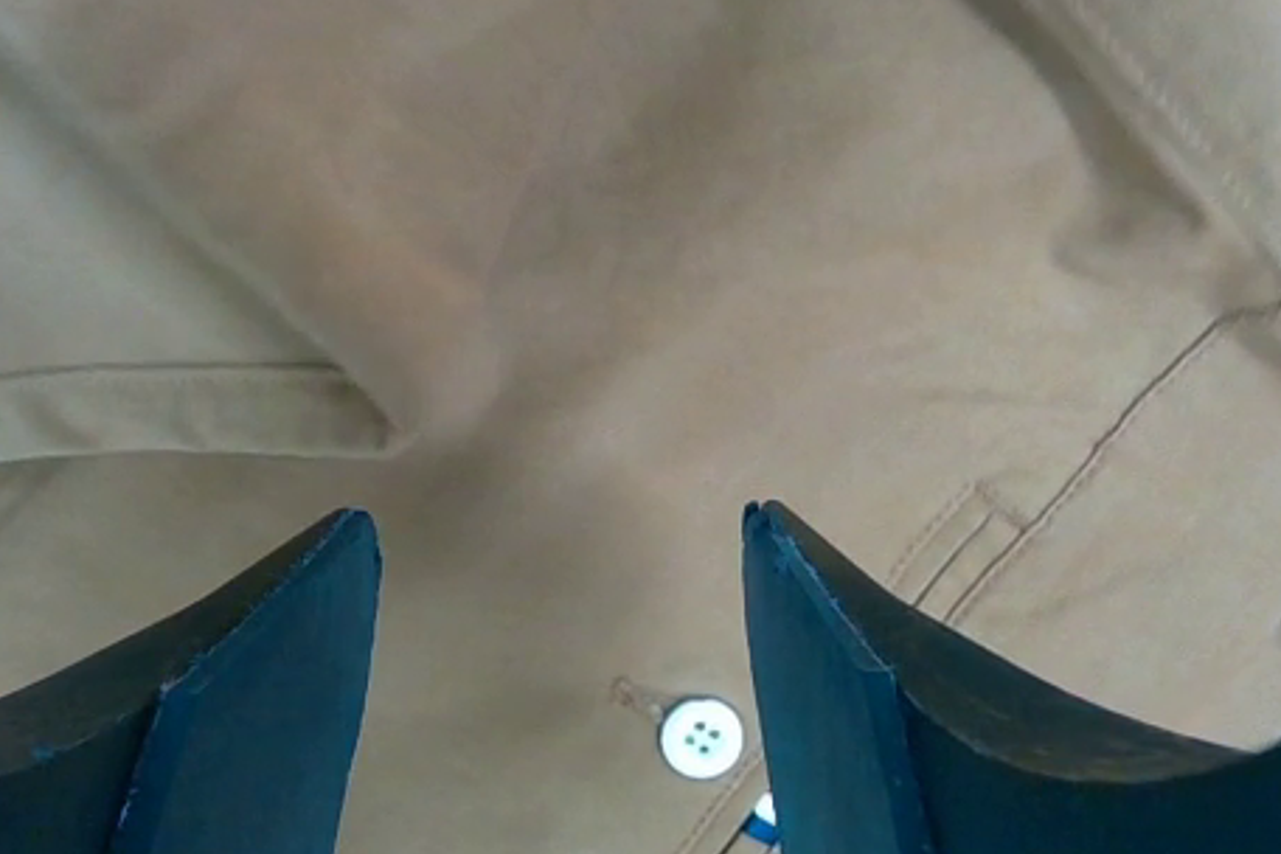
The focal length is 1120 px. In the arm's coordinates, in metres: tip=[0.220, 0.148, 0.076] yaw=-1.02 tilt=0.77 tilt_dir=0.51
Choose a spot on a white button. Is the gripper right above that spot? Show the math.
White button: pixel (698, 737)
Spot straight below the gripper: (560, 460)
Gap right in the image: about 0.025 m
Gap up in the image: about -0.054 m
Image right, in the arm's axes = (cos(yaw), sin(yaw)) = (cos(-1.02), sin(-1.02)) = (0.523, -0.852)
Image up, in the arm's axes = (-sin(yaw), cos(yaw)) = (0.852, 0.523)
Move = gap right * image right + gap up * image up = 0.025 * (0.523, -0.852) + (-0.054) * (0.852, 0.523) = (-0.033, -0.050) m
Goal = tip + move = (0.220, 0.148) + (-0.033, -0.050) = (0.187, 0.098) m
Distance to move = sqrt((-0.033)^2 + (-0.050)^2) = 0.060 m
Lined up (within 0.02 m)? 0.060 >= 0.02, so no
